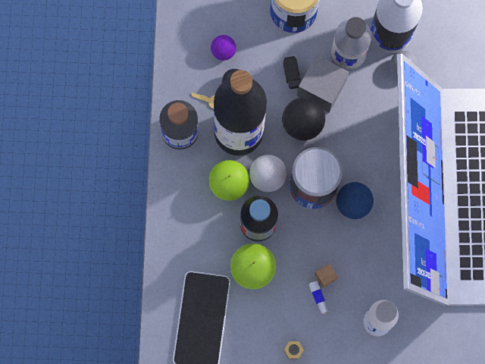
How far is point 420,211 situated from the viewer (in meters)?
2.273

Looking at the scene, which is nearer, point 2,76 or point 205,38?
point 205,38

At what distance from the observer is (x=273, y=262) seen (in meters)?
2.347

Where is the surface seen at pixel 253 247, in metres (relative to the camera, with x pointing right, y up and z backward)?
(0.016, -0.098, -2.343)

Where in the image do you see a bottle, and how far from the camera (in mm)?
[179, 124], 2327 mm

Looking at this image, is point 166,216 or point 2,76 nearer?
point 166,216

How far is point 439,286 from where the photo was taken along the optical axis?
2.329m

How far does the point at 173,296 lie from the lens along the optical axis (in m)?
2.381

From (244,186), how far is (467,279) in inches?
14.43

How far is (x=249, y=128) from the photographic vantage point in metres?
2.262

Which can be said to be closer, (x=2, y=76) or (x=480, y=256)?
(x=480, y=256)

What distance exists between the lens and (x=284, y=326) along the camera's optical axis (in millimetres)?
2375

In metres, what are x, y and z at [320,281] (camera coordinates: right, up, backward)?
(0.118, -0.150, -2.371)

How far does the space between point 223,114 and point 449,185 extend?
0.399 meters

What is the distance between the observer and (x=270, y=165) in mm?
2367

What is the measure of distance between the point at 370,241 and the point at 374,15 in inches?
13.56

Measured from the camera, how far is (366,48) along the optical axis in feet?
7.749

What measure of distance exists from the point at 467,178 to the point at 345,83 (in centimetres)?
24.0
